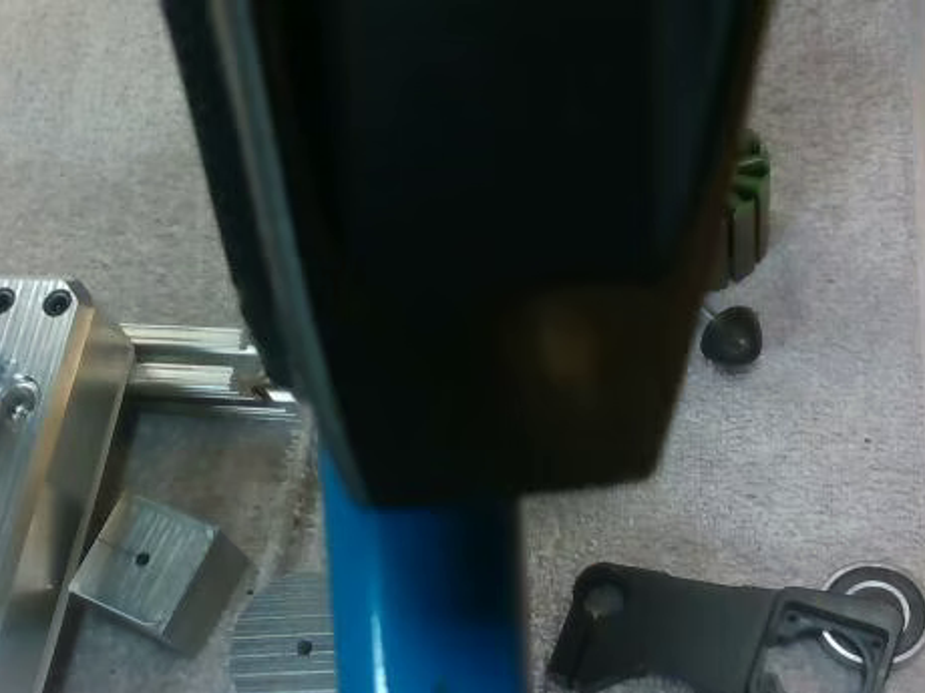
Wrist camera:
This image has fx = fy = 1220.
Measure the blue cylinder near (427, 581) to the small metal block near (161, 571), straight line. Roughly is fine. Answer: roughly 0.32 m
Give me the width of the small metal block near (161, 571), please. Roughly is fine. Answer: roughly 0.05 m
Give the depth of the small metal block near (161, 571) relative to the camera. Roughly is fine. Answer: roughly 0.40 m
